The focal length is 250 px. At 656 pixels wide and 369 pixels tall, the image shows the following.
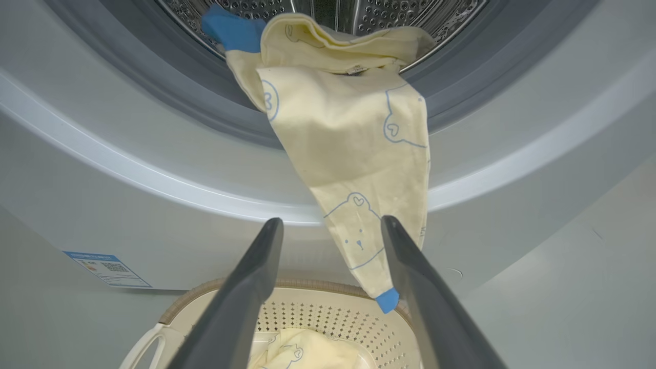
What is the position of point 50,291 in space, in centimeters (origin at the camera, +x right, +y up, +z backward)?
(-41.6, -17.1, -35.6)

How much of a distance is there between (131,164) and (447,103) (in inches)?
9.44

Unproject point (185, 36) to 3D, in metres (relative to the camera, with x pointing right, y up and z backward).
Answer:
(-0.109, 0.112, -0.191)

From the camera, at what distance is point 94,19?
129 mm

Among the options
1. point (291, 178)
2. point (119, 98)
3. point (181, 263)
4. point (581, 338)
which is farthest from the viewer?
point (581, 338)

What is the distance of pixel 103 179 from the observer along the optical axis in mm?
191

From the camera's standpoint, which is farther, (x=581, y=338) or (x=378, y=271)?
(x=581, y=338)

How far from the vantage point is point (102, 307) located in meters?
0.358

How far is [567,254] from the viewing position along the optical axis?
1.711 feet

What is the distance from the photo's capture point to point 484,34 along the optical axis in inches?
6.46

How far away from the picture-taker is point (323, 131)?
0.541ft

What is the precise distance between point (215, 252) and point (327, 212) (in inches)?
5.91

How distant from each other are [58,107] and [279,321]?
0.311 metres

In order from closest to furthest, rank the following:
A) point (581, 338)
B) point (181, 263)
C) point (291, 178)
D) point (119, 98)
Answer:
point (119, 98), point (291, 178), point (181, 263), point (581, 338)

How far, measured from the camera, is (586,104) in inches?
6.39

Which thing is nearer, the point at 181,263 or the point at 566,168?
the point at 566,168

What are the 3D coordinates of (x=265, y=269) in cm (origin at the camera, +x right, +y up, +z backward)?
(-1.9, -2.8, -7.7)

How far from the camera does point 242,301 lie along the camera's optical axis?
6.6 centimetres

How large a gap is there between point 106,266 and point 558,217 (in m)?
0.516

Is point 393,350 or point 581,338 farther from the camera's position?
point 581,338

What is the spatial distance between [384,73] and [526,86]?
0.101 metres

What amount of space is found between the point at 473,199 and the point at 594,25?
13.7 centimetres

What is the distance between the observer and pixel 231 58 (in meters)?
0.173
